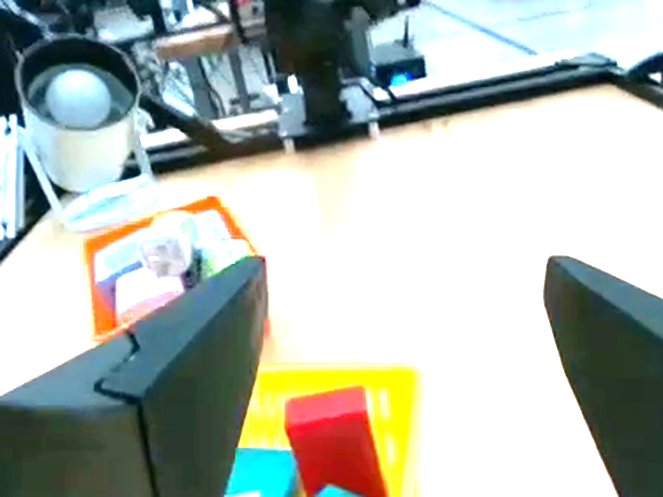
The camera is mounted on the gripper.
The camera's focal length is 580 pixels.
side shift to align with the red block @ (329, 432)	2.3 cm left
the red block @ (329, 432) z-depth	22.5 cm
